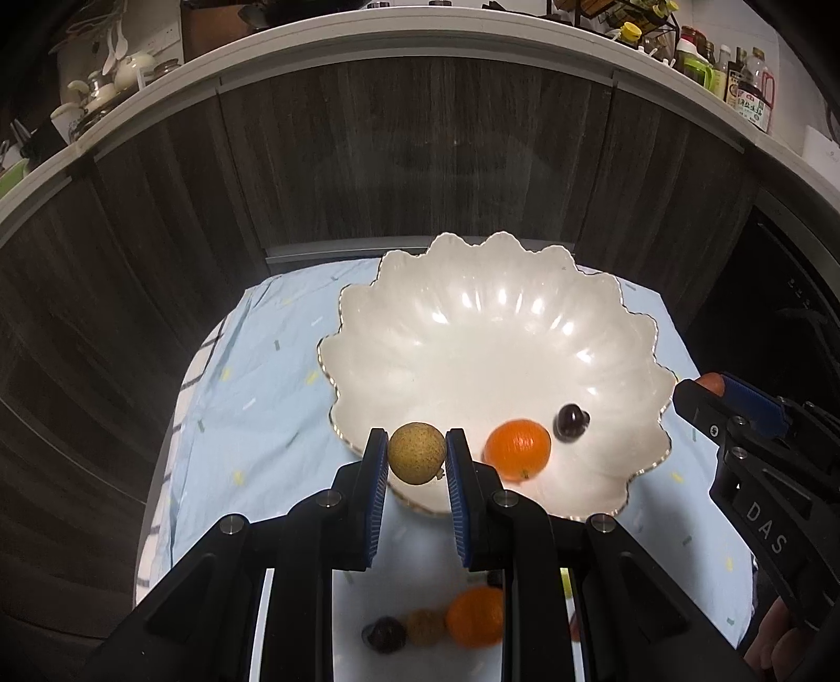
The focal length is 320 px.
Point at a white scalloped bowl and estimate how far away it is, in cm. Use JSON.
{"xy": [462, 334], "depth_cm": 31.6}
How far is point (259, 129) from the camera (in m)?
0.355
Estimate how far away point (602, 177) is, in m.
0.410
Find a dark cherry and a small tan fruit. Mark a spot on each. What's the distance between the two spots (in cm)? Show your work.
Dark cherry: pixel (570, 422), depth: about 22.9 cm
Small tan fruit: pixel (415, 446), depth: about 11.0 cm
Gap across the image: about 12.3 cm
Depth gap = 22.9 - 11.0 = 11.9 cm
Total distance = sqrt(gap across the image^2 + depth gap^2) = sqrt(12.3^2 + 11.9^2) = 17.1 cm
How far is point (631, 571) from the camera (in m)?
0.046
